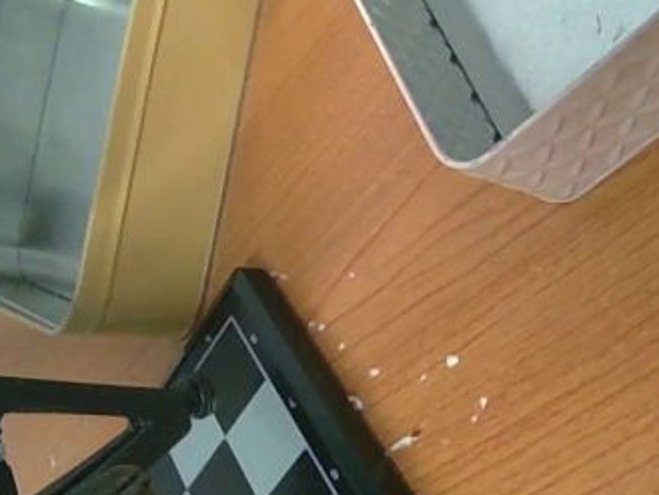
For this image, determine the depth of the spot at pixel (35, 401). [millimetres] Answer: Approximately 236 millimeters.
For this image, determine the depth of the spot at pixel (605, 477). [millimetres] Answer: Approximately 209 millimeters.
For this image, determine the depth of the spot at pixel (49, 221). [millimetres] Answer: Approximately 467 millimeters.
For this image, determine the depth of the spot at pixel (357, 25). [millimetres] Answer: Approximately 303 millimeters.
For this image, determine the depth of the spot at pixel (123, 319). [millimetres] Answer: Approximately 330 millimeters.
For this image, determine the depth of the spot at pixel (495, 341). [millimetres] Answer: Approximately 240 millimeters.
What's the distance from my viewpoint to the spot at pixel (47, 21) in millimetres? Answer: Maybe 470 millimeters.
